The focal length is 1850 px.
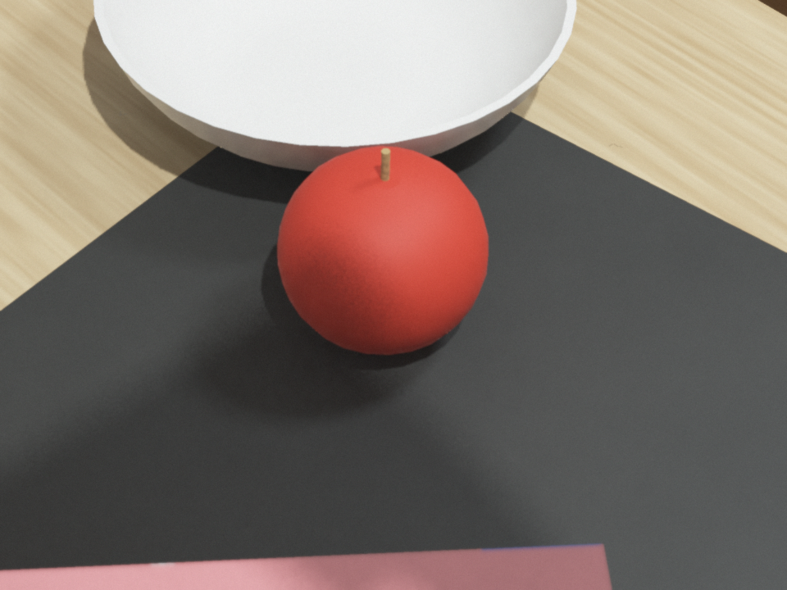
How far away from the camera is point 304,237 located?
522mm

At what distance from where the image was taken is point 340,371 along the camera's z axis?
21.57 inches

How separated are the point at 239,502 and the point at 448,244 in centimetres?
9.2

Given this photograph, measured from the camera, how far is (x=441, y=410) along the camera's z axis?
0.538m

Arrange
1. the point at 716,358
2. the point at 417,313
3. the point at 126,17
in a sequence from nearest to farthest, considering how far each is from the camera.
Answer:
the point at 417,313, the point at 716,358, the point at 126,17

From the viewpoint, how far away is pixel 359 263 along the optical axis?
514 mm

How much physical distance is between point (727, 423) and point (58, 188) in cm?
22.7

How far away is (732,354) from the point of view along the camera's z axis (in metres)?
0.557

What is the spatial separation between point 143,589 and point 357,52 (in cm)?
40.0

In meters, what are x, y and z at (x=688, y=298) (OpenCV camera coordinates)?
(0.091, 0.001, 0.573)

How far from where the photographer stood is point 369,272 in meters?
0.514

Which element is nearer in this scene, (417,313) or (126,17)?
(417,313)

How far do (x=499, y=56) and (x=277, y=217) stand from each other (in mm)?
100

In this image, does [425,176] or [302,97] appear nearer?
[425,176]

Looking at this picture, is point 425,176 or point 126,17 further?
point 126,17

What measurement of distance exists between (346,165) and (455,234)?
38 mm

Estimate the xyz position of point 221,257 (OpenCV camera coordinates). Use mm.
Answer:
(-54, -12, 580)

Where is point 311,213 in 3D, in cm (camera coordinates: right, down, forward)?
(-2.3, -2.3, 52.3)

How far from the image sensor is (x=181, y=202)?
1.959 ft

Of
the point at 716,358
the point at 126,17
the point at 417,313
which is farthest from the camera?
the point at 126,17

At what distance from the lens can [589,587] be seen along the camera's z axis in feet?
0.889

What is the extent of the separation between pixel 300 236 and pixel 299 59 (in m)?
0.137

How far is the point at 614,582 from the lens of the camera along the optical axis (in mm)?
498
